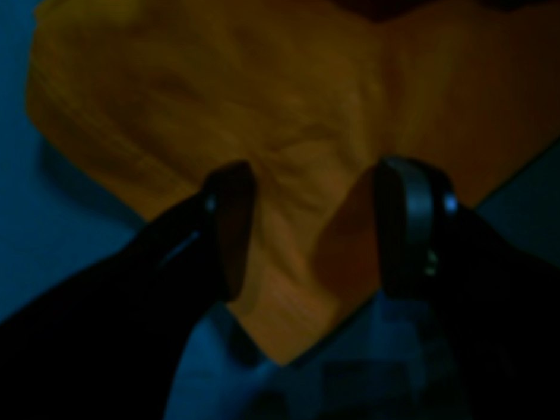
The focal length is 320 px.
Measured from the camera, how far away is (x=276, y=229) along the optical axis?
4.66 inches

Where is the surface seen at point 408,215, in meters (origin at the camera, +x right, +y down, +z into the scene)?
(0.030, 0.001, 0.071)

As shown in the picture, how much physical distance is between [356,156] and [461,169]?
1.32 inches

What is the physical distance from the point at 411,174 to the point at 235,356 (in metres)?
0.113

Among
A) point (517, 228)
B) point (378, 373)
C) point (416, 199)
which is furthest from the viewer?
point (378, 373)

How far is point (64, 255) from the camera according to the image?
15.7 centimetres

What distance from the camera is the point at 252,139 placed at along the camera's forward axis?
4.56 inches

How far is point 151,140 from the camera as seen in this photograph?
0.114 meters

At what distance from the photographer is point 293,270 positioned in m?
0.121

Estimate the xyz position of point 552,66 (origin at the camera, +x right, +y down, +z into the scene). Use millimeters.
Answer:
(79, -42, 84)

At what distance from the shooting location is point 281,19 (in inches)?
4.08

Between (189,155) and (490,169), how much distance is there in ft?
0.326

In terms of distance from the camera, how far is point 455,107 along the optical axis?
9.5 cm

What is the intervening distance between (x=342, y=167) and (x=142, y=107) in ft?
0.223

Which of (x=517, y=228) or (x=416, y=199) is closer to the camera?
(x=416, y=199)

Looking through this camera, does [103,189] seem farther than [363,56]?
Yes

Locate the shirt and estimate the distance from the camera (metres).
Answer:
(273, 133), 0.113 metres

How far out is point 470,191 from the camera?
95 mm
